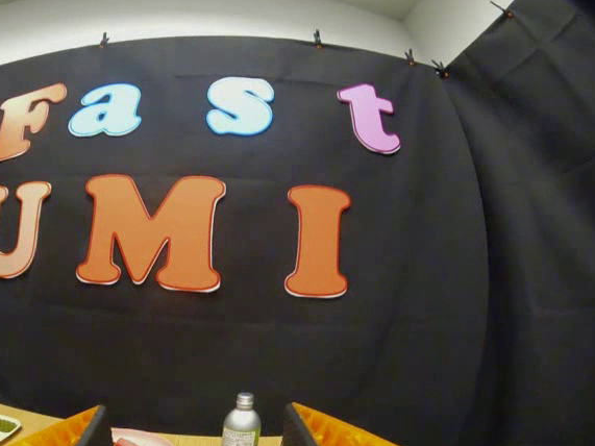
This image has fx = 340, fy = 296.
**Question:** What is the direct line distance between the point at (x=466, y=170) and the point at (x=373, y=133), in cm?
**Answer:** 35.5 centimetres.

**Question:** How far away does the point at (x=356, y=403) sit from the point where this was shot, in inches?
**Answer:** 30.9 inches.

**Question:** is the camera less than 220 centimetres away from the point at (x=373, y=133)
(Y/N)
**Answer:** Y.

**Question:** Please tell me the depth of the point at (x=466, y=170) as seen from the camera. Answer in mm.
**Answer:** 1084 millimetres.

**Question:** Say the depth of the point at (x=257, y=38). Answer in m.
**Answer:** 1.212 metres.

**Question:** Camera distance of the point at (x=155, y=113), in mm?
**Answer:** 960 millimetres.

